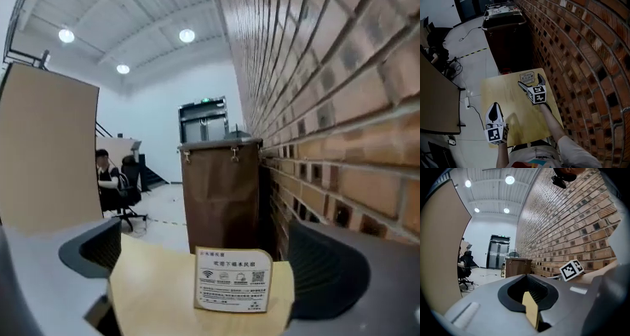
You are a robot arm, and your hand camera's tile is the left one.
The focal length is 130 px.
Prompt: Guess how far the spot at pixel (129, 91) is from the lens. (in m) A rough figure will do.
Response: 4.75 m

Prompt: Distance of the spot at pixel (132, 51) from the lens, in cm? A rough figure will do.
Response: 339 cm

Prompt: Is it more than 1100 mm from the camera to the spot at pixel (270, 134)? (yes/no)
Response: no

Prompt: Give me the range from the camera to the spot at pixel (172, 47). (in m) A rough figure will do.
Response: 3.83 m

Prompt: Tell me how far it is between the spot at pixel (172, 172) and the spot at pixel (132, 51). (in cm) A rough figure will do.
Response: 521 cm

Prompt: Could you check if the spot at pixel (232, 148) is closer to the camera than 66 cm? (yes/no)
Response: yes

